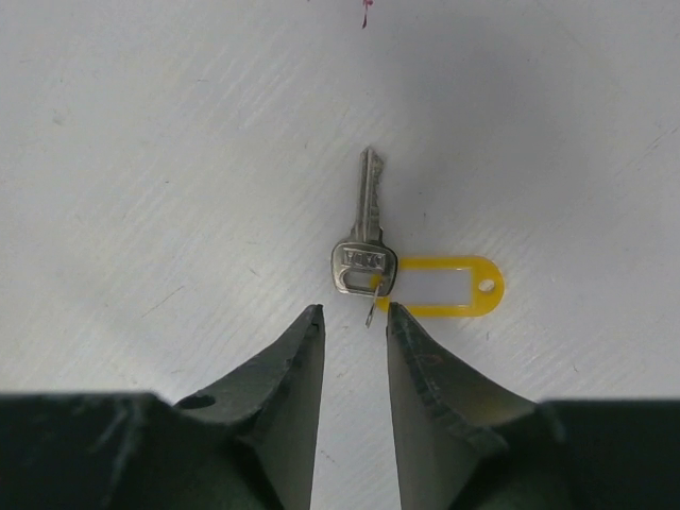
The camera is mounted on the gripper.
Which direction, right or left, gets the yellow tag at (488, 282) over to the silver key at (362, 259)?
Left.
Moving 3 cm along the pointing direction, do the gripper's fingertips undershoot the yellow tag at (488, 282)?
Nope.
